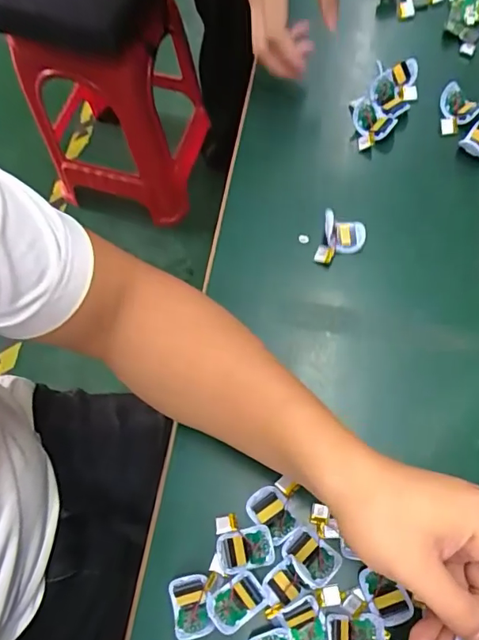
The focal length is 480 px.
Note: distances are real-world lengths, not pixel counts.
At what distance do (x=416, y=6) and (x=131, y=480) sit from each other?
61.4 centimetres

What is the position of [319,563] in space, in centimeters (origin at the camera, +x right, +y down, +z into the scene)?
(6.1, 18.7, 34.0)

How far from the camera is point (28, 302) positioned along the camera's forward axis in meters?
0.330

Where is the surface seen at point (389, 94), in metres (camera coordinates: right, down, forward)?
(0.156, -0.223, 0.529)

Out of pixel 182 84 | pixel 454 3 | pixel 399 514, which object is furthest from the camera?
pixel 182 84

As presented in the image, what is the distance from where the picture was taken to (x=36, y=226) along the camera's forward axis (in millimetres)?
329

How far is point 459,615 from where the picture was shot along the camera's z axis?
0.741ft

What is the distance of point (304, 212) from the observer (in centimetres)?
63.6

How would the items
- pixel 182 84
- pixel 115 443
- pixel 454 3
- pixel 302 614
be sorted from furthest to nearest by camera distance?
pixel 182 84, pixel 454 3, pixel 115 443, pixel 302 614

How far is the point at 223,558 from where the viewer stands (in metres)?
0.341

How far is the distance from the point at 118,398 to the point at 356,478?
380mm

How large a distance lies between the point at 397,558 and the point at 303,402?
112 millimetres

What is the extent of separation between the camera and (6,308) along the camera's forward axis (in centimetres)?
32.6

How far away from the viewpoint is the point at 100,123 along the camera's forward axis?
5.175ft

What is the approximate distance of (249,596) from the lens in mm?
335

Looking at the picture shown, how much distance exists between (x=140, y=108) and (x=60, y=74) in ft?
0.558

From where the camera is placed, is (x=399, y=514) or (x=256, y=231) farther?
(x=256, y=231)

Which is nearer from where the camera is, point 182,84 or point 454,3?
point 454,3

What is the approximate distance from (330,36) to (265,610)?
0.541m

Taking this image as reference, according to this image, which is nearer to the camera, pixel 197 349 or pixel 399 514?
pixel 399 514

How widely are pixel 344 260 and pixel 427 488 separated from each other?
1.390ft

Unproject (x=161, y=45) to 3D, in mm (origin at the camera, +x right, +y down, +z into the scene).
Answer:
(-170, -610, 1259)

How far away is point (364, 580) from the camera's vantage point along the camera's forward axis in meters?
0.326
